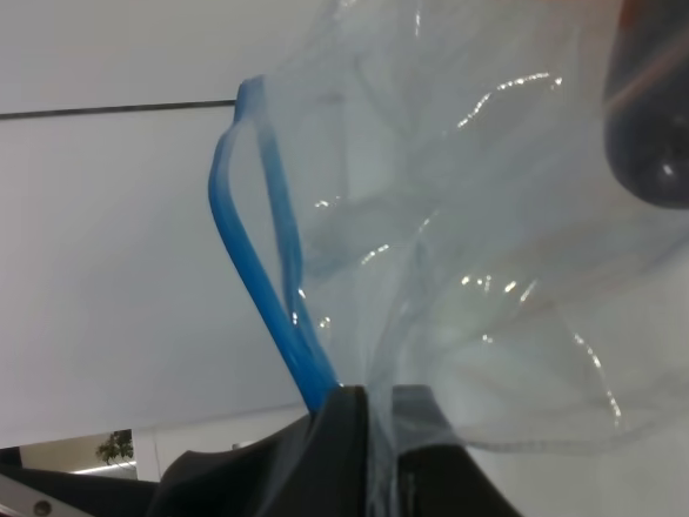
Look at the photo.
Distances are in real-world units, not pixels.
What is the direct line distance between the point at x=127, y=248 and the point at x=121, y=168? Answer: 7.0 cm
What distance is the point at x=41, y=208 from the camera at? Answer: 62.7 cm
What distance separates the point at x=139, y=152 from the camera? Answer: 62.3 cm
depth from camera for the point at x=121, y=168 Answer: 62.5 cm
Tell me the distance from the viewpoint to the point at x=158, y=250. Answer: 64.0 cm
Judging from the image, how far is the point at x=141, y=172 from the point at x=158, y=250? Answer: 7.0 cm
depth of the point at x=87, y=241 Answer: 63.3 cm
